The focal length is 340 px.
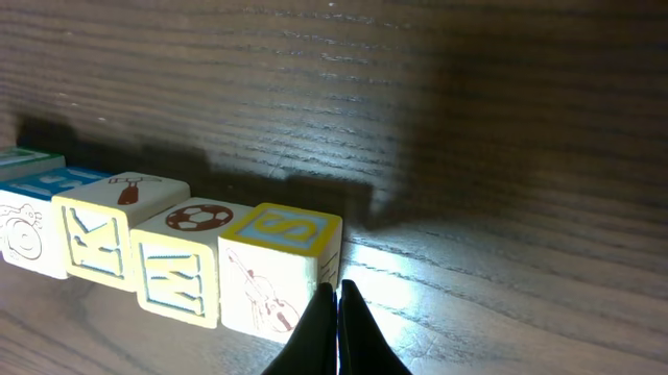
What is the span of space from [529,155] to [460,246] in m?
0.03

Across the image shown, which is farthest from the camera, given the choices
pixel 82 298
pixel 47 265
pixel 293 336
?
pixel 82 298

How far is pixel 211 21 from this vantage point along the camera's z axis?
0.11 m

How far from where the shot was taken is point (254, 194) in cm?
12.1

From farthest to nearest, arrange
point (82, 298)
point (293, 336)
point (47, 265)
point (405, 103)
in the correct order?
point (82, 298) → point (47, 265) → point (405, 103) → point (293, 336)

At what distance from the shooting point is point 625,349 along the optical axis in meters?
0.10

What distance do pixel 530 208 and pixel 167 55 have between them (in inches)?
4.95

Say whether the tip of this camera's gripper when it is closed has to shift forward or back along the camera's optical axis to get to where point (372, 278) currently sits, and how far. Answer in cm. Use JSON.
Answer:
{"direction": "forward", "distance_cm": 2.3}

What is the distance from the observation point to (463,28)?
0.09 meters

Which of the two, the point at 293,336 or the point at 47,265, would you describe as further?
the point at 47,265

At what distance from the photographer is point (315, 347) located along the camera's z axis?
0.06m

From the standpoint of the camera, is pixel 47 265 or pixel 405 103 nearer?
pixel 405 103

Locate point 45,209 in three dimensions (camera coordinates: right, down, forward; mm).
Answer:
(-97, 8, 114)

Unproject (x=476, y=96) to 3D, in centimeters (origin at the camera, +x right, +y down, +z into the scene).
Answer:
(4.0, -2.5, 9.3)

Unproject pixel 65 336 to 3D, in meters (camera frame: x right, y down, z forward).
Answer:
(-0.143, 0.081, 0.180)

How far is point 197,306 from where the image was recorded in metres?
0.10

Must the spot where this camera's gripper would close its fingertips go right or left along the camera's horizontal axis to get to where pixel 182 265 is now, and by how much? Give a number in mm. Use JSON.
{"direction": "left", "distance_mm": 45}

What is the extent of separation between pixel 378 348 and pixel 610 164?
0.08 m

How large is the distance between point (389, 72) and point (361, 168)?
0.03 meters

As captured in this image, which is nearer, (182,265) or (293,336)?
(293,336)

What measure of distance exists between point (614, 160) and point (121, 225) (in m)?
0.14

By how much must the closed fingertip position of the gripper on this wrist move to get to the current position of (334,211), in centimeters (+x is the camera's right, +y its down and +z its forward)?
(0.1, -2.6, 2.0)

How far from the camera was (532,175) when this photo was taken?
0.311ft

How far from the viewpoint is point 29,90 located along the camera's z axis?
0.14 metres

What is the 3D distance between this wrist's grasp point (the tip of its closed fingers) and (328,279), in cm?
1.2

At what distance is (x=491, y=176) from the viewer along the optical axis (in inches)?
3.85
